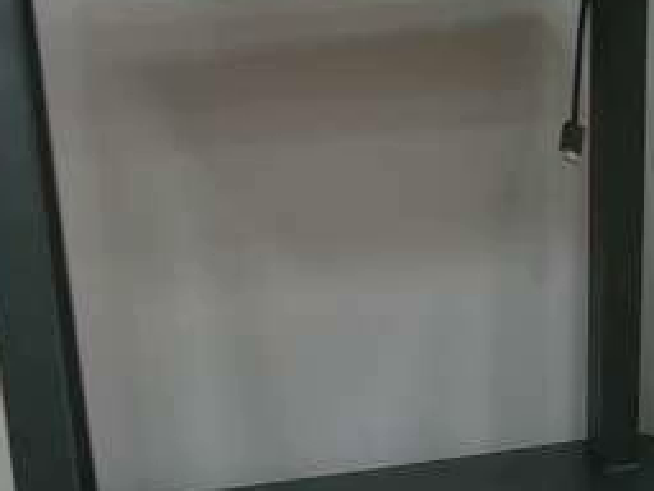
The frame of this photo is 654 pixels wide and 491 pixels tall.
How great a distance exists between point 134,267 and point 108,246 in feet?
0.100

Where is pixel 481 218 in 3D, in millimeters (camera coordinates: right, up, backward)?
(160, 25, -1037)

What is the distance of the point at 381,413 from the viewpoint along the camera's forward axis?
3.449 ft

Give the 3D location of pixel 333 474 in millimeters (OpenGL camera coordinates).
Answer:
(7, -246, -1054)

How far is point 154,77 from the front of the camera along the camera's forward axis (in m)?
0.970

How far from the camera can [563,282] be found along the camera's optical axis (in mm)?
1059

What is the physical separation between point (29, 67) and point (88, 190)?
231 millimetres

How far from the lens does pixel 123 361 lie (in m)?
1.004

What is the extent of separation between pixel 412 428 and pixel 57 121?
0.467 m

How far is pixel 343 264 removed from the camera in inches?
40.26

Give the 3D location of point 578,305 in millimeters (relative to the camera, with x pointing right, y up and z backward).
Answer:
(272, -66, -1064)

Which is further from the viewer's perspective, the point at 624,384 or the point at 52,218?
the point at 624,384

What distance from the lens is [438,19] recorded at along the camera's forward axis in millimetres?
1000

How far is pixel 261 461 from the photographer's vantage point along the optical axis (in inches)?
40.88

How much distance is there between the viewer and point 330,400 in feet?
3.417

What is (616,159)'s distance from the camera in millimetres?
923

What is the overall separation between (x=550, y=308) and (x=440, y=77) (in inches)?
10.55

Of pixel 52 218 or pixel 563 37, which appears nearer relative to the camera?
pixel 52 218

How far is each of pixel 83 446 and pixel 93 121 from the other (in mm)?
303

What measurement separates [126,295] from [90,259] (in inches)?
1.87
